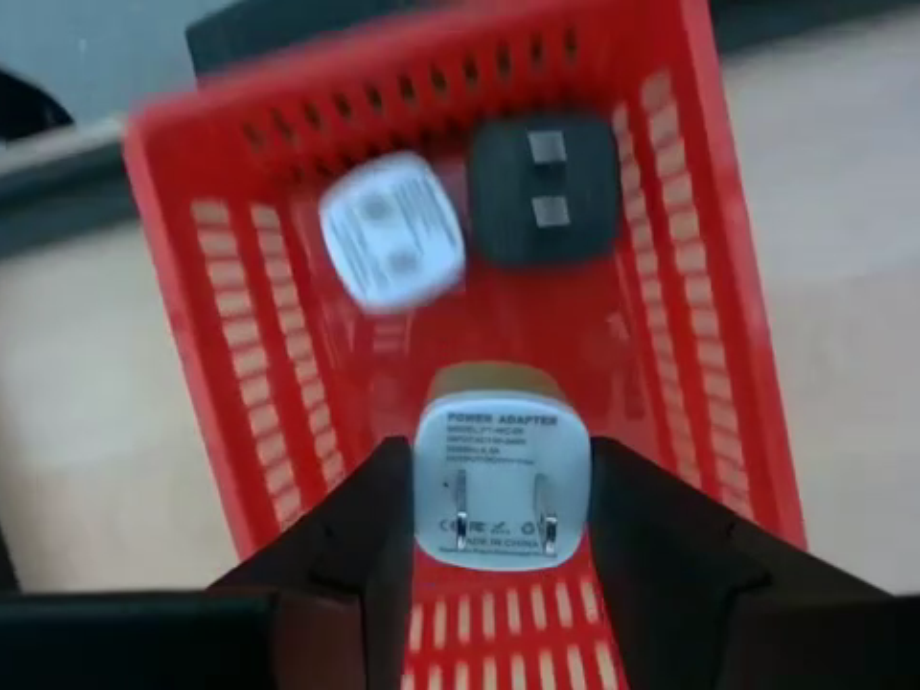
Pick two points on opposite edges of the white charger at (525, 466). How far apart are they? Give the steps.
Real span ≈ 2.6 cm
Edges: (414, 466), (589, 466)
Span in the image = 589 − 414 = 175 px
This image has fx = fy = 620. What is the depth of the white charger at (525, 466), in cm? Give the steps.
Depth = focal length × real span / span in the image = 620 × 2.6 / 175 = 9.2 cm
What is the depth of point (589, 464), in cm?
9.7
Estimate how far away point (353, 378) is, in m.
0.17
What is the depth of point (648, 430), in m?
0.17
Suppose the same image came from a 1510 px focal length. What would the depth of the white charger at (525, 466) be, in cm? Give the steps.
Depth = focal length × real span / span in the image = 1510 × 2.6 / 175 = 22.4 cm
